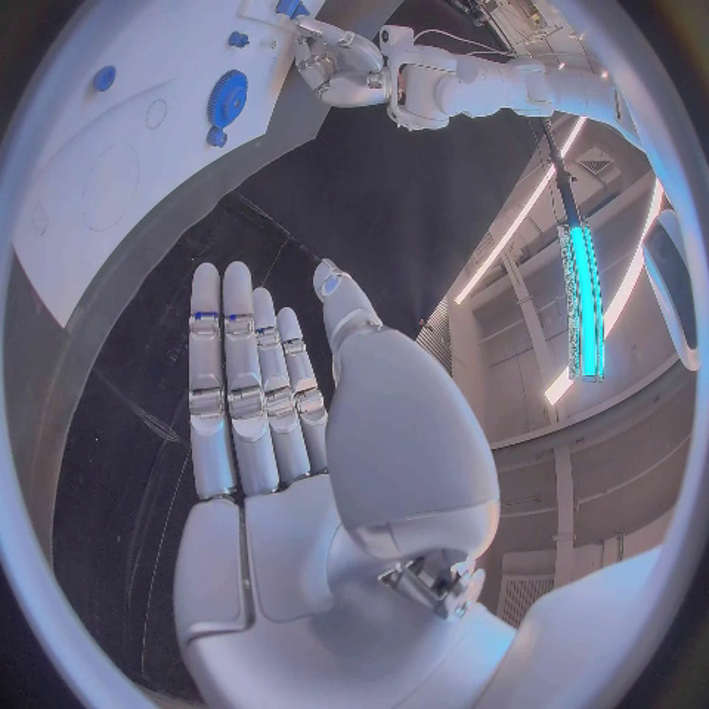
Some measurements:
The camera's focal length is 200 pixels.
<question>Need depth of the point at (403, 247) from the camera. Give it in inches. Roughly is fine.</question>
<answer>37 inches</answer>
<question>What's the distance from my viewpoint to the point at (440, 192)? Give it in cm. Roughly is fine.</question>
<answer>78 centimetres</answer>
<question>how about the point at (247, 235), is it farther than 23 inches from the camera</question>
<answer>yes</answer>
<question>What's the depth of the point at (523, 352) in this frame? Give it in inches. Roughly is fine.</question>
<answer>82 inches</answer>
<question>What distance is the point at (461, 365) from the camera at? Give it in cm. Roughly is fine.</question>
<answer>203 centimetres</answer>
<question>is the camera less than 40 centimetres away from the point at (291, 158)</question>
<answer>no</answer>
